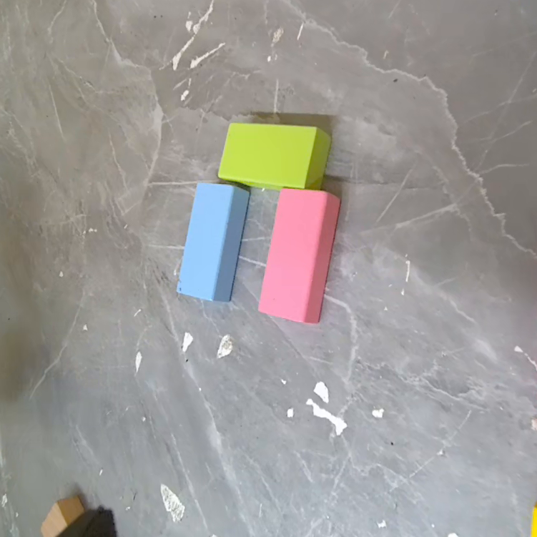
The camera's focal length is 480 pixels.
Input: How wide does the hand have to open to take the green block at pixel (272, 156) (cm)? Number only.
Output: 3.1
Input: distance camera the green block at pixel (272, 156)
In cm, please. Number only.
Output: 24.9
